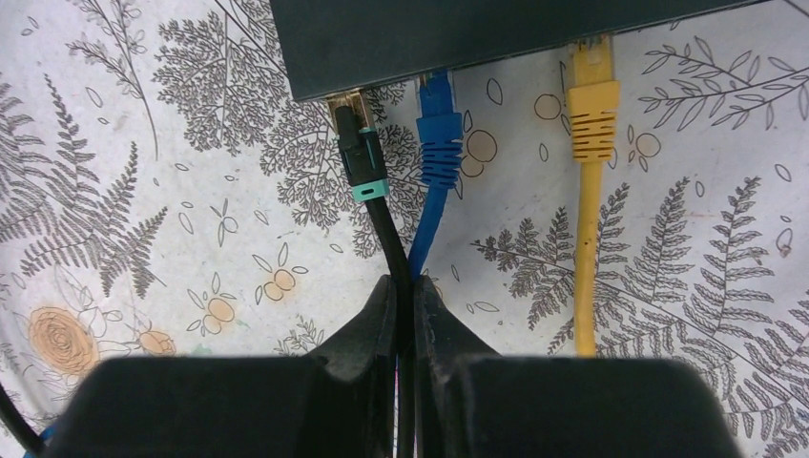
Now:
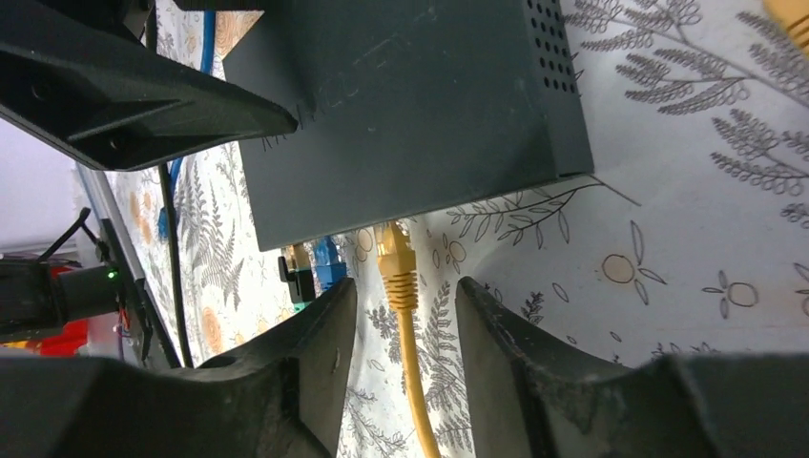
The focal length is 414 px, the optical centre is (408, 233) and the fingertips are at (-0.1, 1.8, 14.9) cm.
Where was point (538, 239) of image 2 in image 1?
[768, 119]
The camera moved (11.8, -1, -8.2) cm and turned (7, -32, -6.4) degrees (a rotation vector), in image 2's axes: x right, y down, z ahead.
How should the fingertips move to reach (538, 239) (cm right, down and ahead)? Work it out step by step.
In image 1: (768, 119)
Lens distortion: small
With the camera's turn undone = (768, 119) rotated by (-7, 32, 6.4) degrees = (1744, 168)
Shift in x = 1744 - 538 = 1206 px
Pixels from centre = 1744 - 408 = 1336 px
Depth = (focal length × move right - pixels from centre × move ahead) / shift = (414 × 11.8 - 1336 × (-8.2)) / 1206 = (4885.2 - (-10955.2)) / 1206 = 15840.4 / 1206 = 13.1 cm
Right of the camera = (x - centre x) × depth / focal length = (538 - 408) × 13.1 / 414 = 4.1 cm
Down from the camera = (y - centre y) × depth / focal length = (239 - 233) × 13.1 / 414 = 0.2 cm
Offset = (right, down, depth) - fingertips = (4.1, 0.2, 13.1) - (-0.1, 1.8, 14.9) = (4.2, -1.6, -1.8) cm
If I closed now, would that point be between the fingertips? no
